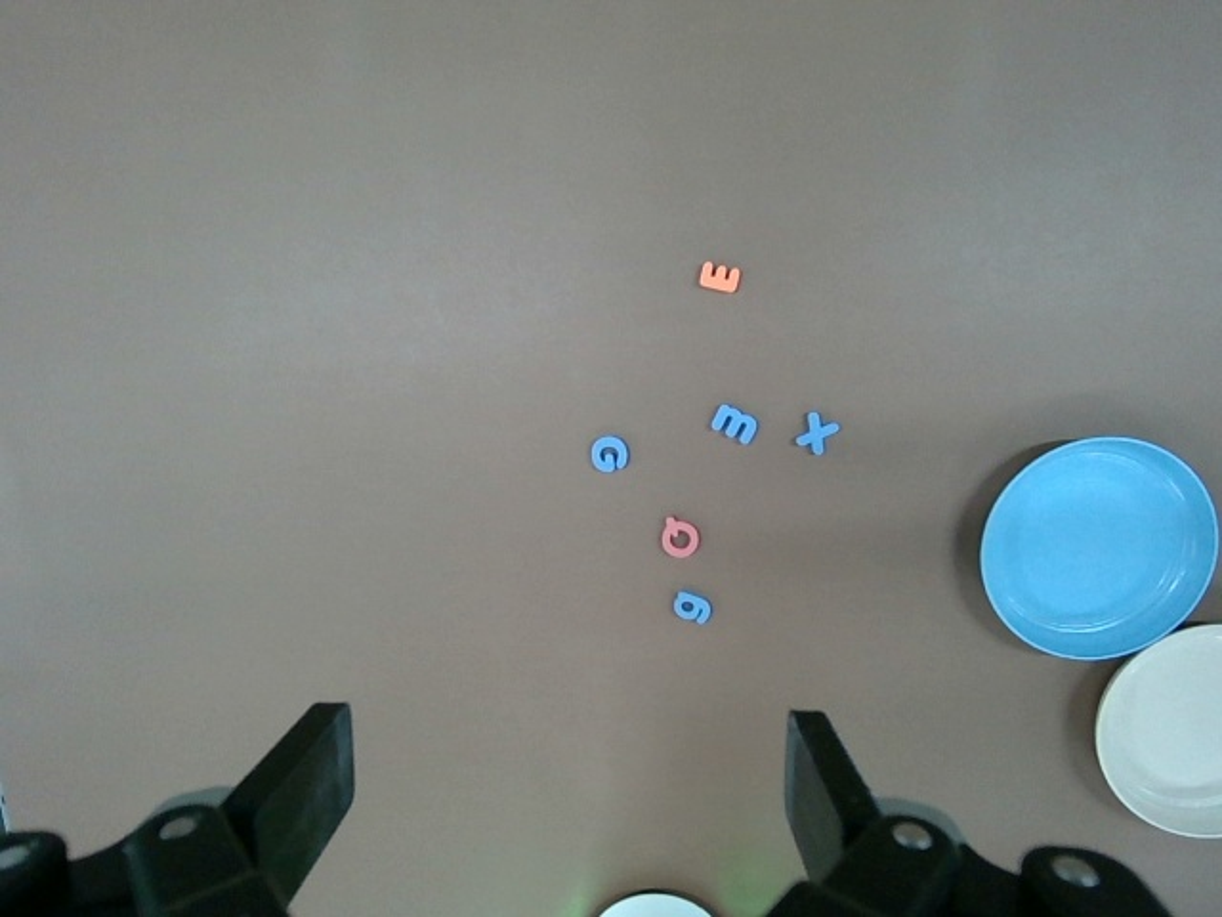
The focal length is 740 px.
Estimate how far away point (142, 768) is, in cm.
73.8
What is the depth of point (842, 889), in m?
0.089
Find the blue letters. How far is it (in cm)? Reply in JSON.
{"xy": [734, 425], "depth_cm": 65.1}
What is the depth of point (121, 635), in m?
0.717
